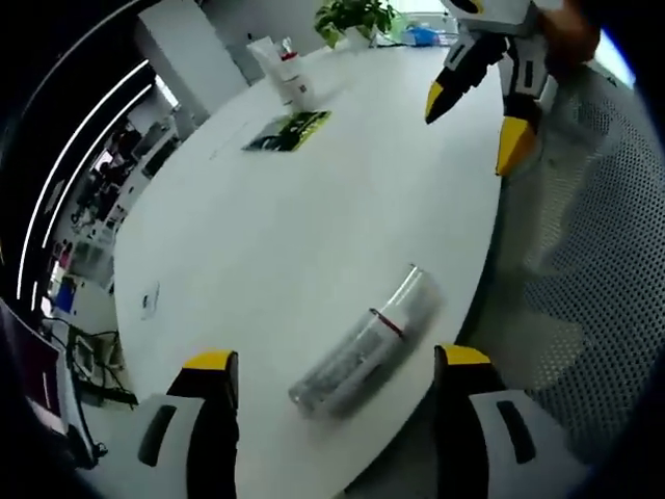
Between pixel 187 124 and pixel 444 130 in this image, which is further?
pixel 187 124

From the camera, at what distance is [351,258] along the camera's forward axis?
185 millimetres

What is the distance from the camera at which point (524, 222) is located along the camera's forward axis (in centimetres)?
14.2

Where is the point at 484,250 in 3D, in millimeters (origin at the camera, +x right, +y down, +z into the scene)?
(119, 0, 148)

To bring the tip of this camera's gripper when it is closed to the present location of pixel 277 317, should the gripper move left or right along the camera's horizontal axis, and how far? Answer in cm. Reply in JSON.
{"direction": "left", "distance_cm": 4.8}

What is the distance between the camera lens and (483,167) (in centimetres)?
18.3

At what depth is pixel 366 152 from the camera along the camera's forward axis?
248mm

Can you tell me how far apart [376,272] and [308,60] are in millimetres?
1182

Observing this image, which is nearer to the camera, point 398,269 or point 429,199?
point 398,269

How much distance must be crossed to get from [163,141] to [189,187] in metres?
2.328

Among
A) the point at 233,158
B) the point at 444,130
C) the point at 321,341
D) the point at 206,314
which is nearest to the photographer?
the point at 321,341

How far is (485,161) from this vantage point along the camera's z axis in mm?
186

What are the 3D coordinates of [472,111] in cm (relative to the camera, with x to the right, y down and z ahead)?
(20.4, -20.7, 23.5)

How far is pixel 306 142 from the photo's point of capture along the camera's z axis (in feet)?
1.003

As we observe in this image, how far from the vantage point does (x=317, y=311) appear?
0.564 feet

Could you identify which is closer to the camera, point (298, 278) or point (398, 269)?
point (398, 269)

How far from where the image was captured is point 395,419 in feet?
0.370

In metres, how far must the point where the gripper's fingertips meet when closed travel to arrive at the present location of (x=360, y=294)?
0.050

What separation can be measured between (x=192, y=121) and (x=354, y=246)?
6.521 feet

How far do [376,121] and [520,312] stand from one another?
0.296m

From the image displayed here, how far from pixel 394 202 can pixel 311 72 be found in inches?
29.09

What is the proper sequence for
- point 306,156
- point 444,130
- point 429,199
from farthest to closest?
1. point 306,156
2. point 444,130
3. point 429,199

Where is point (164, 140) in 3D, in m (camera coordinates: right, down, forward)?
(-1.937, -1.225, 1.686)

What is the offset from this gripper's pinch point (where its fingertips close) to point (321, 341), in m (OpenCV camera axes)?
(-0.009, 0.020, 0.034)

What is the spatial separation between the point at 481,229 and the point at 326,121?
294 mm

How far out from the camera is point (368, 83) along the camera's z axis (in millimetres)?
378

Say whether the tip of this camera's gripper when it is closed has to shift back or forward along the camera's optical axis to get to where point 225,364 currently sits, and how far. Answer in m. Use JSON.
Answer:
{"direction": "back", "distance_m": 0.044}
